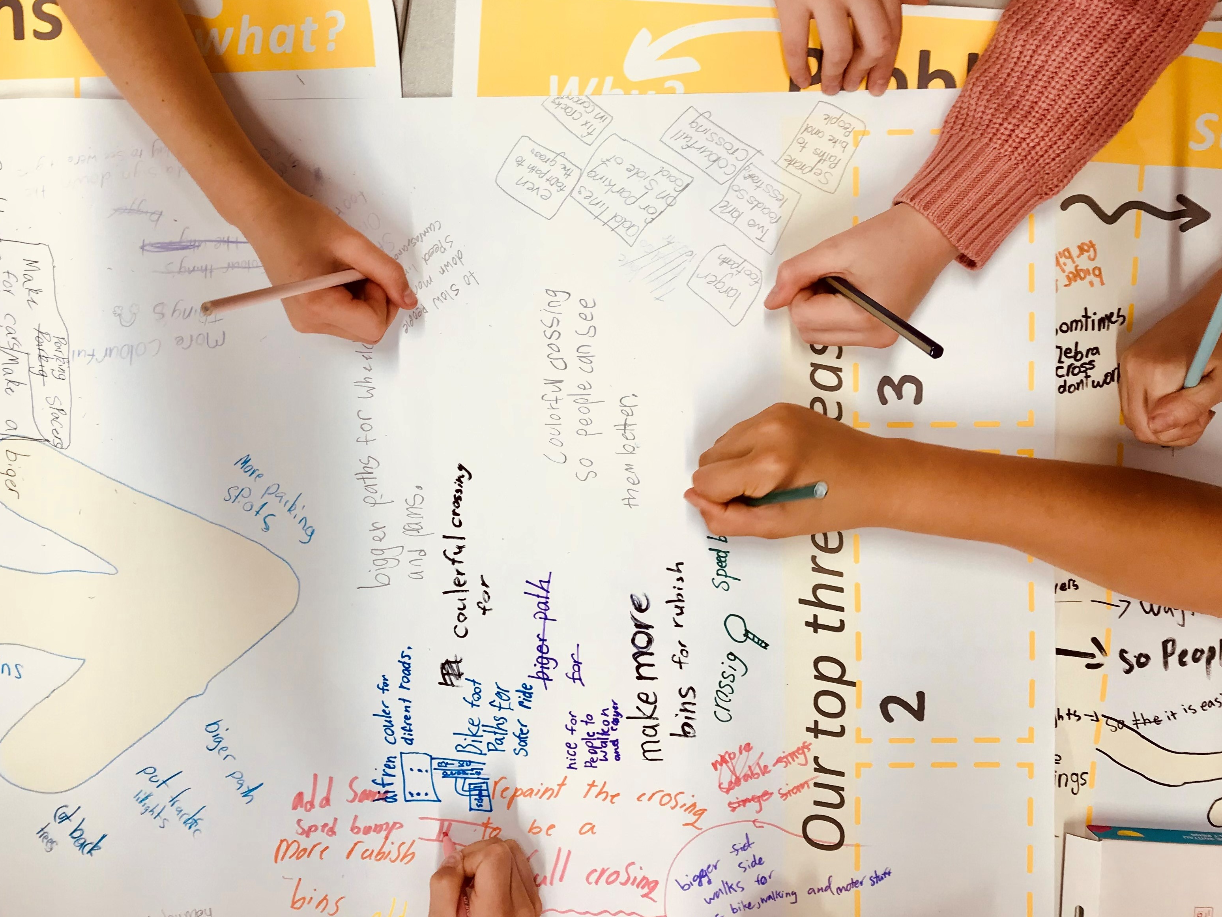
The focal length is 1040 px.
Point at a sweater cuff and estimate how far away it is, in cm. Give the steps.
Location: (972, 197)
Opposite edges: (913, 179), (1027, 213)
Apparent size = sqrt((1027 - 913)^2 + (213 - 179)^2) = 119 px
Actual size: about 7.5 cm
Depth = focal length * actual size / apparent size = 1040 * 7.5 / 119 = 65.5 cm
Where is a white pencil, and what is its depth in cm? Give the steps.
Location: (280, 291)
Opposite edges: (201, 309), (365, 274)
Apparent size = sqrt((365 - 201)^2 + (309 - 274)^2) = 168 px
Actual size: about 9.7 cm
Depth = focal length * actual size / apparent size = 1040 * 9.7 / 168 = 60.0 cm
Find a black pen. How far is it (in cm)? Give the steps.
Location: (884, 315)
Opposite edges: (826, 275), (942, 353)
Apparent size = sqrt((942 - 826)^2 + (353 - 275)^2) = 140 px
Actual size: about 8.5 cm
Depth = focal length * actual size / apparent size = 1040 * 8.5 / 140 = 63.1 cm
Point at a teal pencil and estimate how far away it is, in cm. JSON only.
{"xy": [1213, 331], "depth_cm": 61.4}
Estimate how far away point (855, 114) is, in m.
0.680
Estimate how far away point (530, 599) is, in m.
0.681
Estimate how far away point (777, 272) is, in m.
0.677
